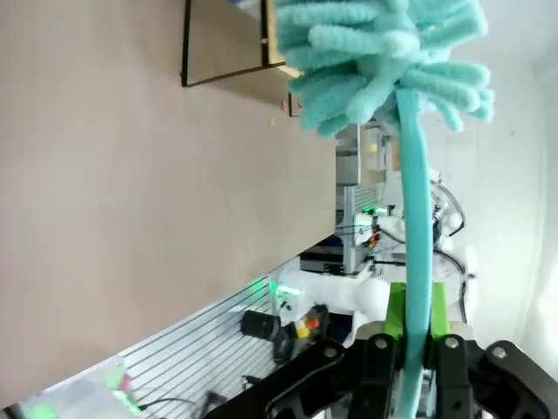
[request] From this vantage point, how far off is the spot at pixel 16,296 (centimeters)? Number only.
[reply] 26.0
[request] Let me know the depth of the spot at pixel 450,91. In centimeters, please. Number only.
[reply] 9.3
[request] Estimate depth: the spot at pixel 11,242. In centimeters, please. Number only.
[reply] 25.9
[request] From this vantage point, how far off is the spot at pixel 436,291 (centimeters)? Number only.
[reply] 11.6
